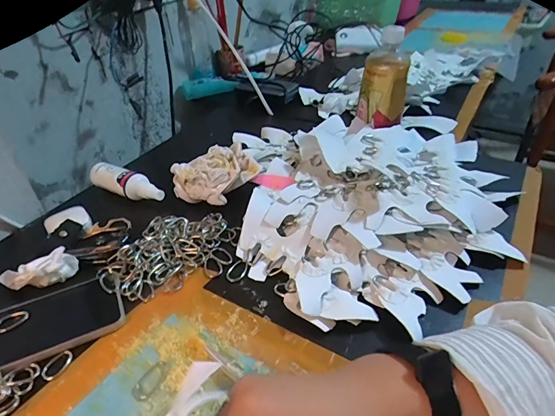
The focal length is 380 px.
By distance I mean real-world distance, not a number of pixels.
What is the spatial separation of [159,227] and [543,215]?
113.3 cm

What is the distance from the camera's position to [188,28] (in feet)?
2.654

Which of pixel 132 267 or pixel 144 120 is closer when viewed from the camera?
pixel 132 267

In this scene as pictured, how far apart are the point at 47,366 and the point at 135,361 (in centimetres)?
8.3

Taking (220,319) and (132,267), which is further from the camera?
(132,267)

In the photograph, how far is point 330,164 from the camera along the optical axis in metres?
0.493

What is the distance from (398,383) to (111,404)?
0.240 meters

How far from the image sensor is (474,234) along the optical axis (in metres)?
0.429

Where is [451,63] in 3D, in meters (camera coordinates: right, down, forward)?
(0.374, -0.310, 0.815)

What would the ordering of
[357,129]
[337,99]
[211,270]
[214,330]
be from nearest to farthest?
[214,330] → [211,270] → [357,129] → [337,99]

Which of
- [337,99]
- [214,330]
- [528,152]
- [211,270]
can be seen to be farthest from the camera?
[528,152]

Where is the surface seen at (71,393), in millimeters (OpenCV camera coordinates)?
(-182, 164, 335)

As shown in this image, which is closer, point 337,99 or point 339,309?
point 339,309

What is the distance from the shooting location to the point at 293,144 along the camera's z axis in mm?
647

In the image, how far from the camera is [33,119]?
2.028 feet

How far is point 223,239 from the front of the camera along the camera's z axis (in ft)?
1.586

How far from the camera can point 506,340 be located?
27.8cm

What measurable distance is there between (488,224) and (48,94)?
68.3cm

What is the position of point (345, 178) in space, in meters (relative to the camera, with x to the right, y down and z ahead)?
(0.086, -0.037, 0.479)

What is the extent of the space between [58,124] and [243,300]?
490 mm

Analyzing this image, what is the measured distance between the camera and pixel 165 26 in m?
0.767

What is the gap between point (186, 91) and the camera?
0.844 m

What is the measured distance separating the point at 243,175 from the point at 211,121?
299 millimetres
